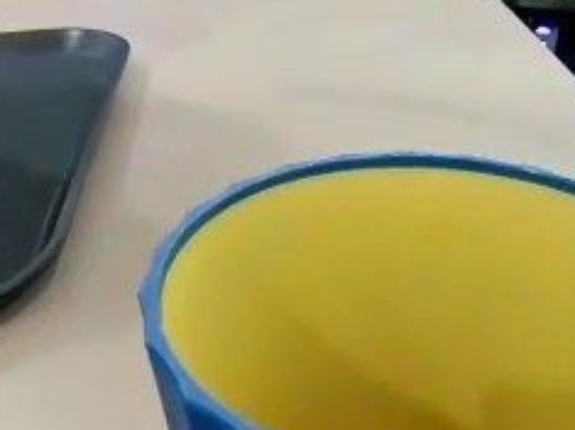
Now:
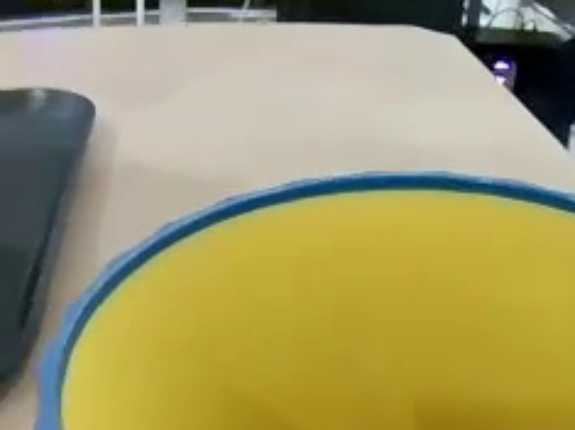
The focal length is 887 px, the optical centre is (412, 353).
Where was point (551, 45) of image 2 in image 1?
out of view
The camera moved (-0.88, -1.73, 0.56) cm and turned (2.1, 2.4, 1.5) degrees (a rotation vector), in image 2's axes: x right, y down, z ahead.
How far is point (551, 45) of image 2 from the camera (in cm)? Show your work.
Same point in image 1: out of view, so can't triangulate
Depth by eye ≈ 251.4 cm
